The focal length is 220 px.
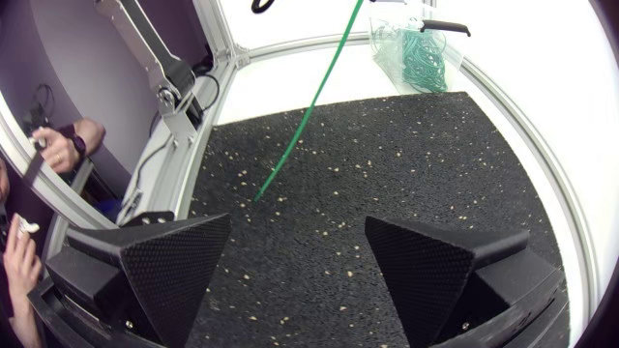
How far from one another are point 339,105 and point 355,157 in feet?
0.444

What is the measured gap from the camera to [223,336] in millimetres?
189

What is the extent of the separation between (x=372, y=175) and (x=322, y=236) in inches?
4.43

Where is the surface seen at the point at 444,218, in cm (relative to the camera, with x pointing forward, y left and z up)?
(23.3, -18.5, -7.2)

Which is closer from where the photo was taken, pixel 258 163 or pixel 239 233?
pixel 239 233

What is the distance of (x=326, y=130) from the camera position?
0.375 metres

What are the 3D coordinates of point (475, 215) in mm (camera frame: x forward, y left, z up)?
(222, -237, -70)

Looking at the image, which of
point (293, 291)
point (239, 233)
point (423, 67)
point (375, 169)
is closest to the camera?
point (293, 291)

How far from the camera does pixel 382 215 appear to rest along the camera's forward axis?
259mm

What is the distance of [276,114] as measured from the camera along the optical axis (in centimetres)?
43.2

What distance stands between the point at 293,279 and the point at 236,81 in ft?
1.847

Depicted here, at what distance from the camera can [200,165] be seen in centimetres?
38.0

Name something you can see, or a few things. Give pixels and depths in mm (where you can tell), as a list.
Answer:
- bin (414,43): 330 mm
- tie (303,123)

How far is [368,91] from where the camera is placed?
453mm

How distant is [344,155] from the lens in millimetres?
333

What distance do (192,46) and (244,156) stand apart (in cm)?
248.8

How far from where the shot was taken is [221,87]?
530mm

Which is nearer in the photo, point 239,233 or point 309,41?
point 239,233
